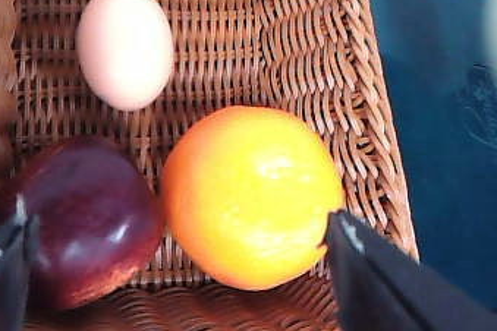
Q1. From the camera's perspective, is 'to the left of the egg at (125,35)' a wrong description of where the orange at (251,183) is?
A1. Yes

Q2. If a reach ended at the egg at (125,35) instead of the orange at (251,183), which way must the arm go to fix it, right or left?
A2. Right

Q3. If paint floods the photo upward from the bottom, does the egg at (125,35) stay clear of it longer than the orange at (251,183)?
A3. Yes

